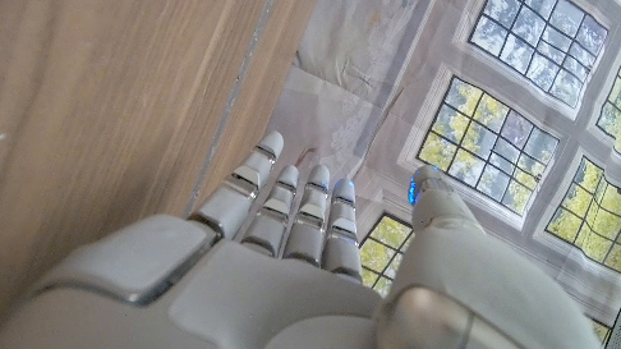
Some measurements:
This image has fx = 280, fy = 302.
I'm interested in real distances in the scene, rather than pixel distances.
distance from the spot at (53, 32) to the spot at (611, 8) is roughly 89.1 cm
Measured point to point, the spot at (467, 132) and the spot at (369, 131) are 19.4 cm apart.
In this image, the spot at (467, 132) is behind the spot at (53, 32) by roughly 45.9 cm.
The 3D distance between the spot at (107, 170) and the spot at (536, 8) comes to 74.9 cm.
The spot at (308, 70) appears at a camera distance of 55.5 cm.
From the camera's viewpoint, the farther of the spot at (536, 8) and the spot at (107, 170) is the spot at (536, 8).
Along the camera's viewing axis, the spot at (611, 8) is 58.0 cm out.
